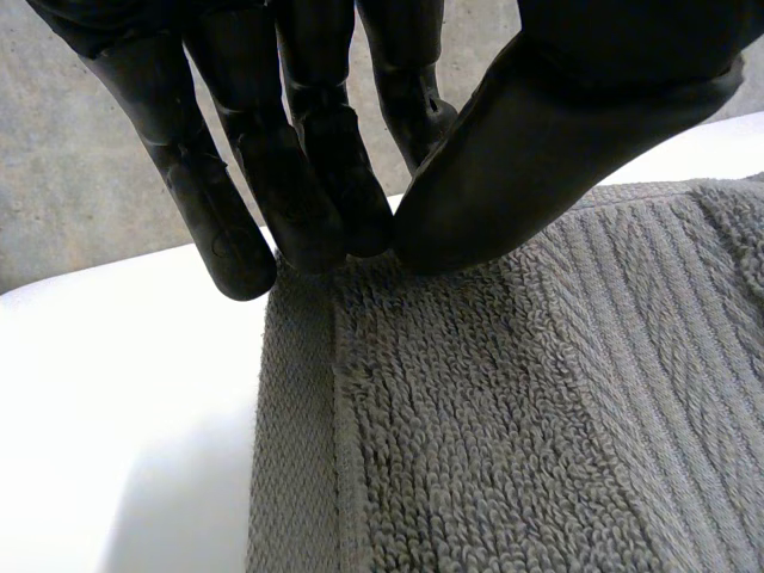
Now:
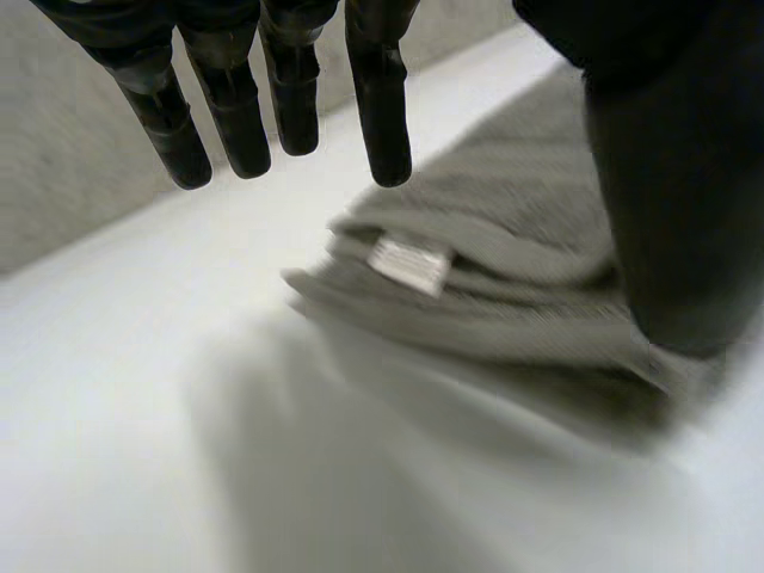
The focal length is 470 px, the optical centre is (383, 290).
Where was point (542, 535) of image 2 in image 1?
out of view
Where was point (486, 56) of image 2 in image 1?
[731, 136]
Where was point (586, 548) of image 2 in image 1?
out of view
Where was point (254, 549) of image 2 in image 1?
out of view
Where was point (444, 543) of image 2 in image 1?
out of view
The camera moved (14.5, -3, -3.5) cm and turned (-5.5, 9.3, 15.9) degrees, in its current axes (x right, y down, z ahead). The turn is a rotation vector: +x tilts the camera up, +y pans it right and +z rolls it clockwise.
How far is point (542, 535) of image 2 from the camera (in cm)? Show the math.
Same point in image 1: out of view, so can't triangulate
Estimated depth ≈ 20.8 cm
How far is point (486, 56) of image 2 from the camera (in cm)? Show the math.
Same point in image 1: (731, 136)
Lens distortion: small
Corrected for the turn = (731, 136) rotated by (5.5, -9.3, -15.9) degrees = (581, 25)
Disparity in x = 581 - 486 = 95 px
Pixels from centre = 581 - 383 = 198 px
Depth = (focal length * move right - pixels from centre * move ahead) / disparity = (470 * 14.5 - 198 * (-3.5)) / 95 = (6815 - (-693)) / 95 = 7508 / 95 = 79.0 cm
